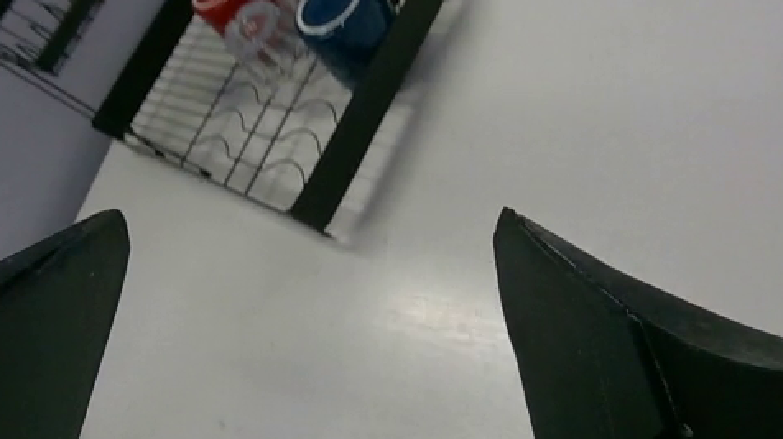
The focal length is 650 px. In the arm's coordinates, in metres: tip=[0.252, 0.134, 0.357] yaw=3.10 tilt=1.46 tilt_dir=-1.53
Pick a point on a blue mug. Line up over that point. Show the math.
Blue mug: pixel (344, 15)
Spot straight below the gripper: (657, 428)
Error right in the picture: about -0.151 m
Error up in the picture: about 0.332 m
Picture right, in the arm's axes = (cos(yaw), sin(yaw)) = (cos(3.10), sin(3.10)) = (-0.999, 0.042)
Picture up, in the arm's axes = (-sin(yaw), cos(yaw)) = (-0.042, -0.999)
Move = error right * picture right + error up * picture up = -0.151 * (-0.999, 0.042) + 0.332 * (-0.042, -0.999) = (0.137, -0.338) m
New position = tip + move = (0.252, 0.134) + (0.137, -0.338) = (0.389, -0.204) m
Distance to move = sqrt(0.137^2 + (-0.338)^2) = 0.365 m
Lined up before the move (within 0.02 m)? 0.365 >= 0.02, so no
